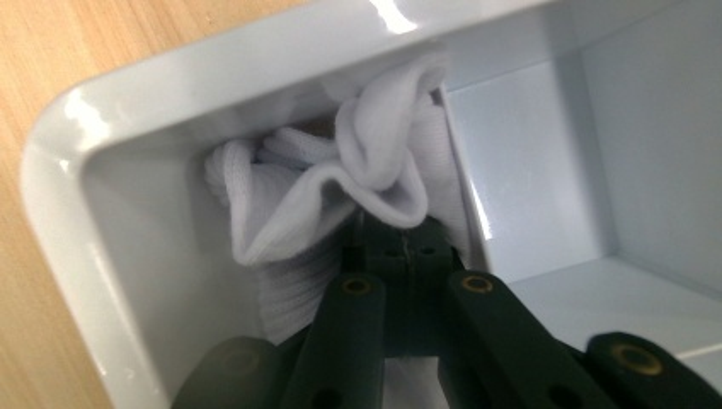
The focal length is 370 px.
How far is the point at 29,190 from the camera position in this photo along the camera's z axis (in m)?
0.051

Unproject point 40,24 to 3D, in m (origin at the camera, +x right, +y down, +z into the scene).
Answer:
(-0.109, -0.061, 0.125)

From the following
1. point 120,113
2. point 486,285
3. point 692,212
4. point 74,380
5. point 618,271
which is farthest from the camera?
point 74,380

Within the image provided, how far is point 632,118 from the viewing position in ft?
0.354

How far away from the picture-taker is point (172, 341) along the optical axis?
0.201 ft

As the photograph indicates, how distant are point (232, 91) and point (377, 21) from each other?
0.069 ft

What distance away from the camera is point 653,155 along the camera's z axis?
0.341ft

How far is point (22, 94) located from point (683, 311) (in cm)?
21.5

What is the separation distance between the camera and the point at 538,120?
127mm

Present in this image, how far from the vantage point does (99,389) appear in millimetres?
150

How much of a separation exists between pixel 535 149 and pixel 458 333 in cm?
8.8

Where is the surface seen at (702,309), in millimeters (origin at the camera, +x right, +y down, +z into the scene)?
(86, 27, 93)

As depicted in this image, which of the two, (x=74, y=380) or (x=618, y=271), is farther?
(x=74, y=380)

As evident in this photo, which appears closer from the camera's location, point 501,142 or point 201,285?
point 201,285

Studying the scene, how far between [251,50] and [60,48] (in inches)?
4.84

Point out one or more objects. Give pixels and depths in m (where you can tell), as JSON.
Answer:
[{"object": "crumpled white sock", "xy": [341, 186]}, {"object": "tray", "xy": [58, 171], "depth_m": 0.051}]

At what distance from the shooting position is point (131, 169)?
0.061 m

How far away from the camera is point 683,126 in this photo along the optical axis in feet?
0.300
